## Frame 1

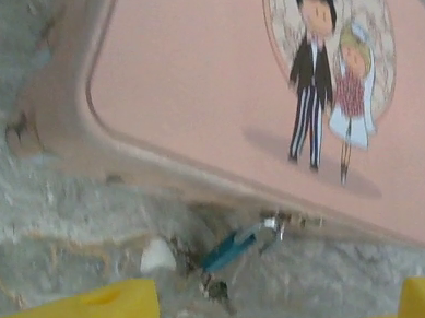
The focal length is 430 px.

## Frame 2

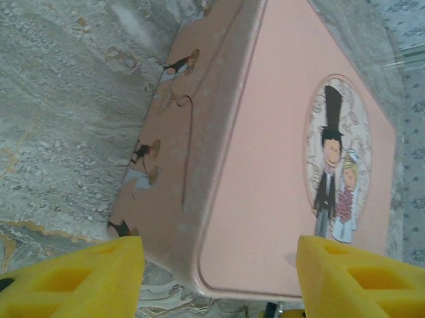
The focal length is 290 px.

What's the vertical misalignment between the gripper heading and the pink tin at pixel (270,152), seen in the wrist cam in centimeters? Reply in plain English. That's 0.5 cm up, gripper frame.
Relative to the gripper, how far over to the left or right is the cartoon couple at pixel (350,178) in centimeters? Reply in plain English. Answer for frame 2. Something like 10.0 cm right.
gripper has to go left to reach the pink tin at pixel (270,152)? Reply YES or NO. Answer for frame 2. NO
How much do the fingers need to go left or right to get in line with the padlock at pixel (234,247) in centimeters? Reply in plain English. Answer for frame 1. Roughly 2.2 cm left for the padlock at pixel (234,247).
